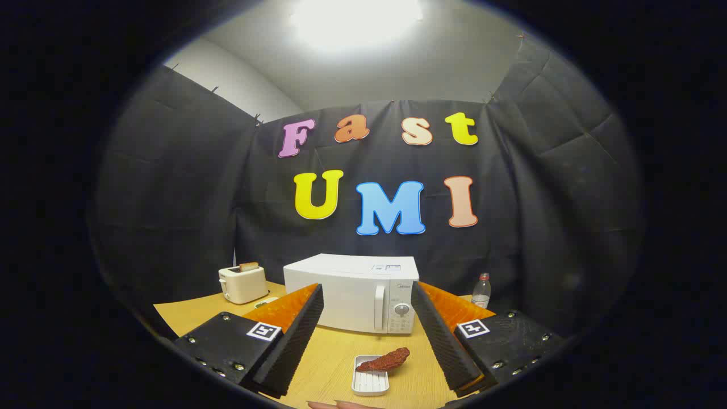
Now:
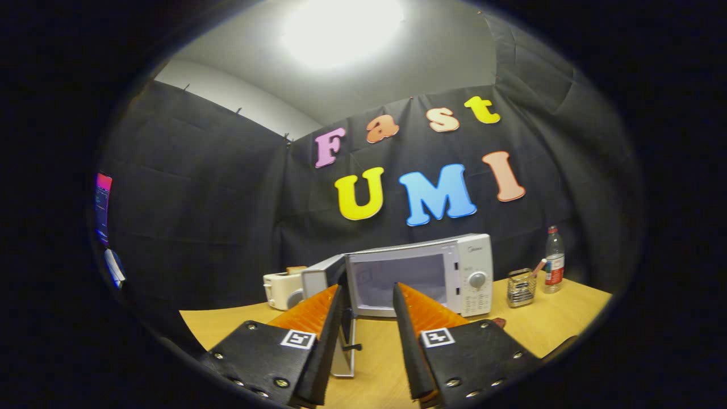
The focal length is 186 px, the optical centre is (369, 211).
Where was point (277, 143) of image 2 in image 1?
[246, 124]
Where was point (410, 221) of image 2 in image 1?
[359, 230]
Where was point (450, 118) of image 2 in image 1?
[424, 131]
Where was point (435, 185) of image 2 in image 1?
[390, 199]
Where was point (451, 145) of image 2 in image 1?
[418, 160]
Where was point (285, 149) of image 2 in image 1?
[253, 131]
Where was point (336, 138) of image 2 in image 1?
[304, 130]
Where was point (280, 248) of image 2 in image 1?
[235, 235]
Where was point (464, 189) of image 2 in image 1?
[418, 208]
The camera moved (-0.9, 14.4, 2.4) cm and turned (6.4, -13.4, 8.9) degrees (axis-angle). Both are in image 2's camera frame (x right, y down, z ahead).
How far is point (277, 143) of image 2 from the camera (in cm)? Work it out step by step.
Match in image 1: (246, 124)
Lens distortion: too large to triangulate
Estimated depth ≈ 134.2 cm
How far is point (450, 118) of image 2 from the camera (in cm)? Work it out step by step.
Match in image 1: (424, 131)
Lens distortion: too large to triangulate
Estimated depth ≈ 92.5 cm
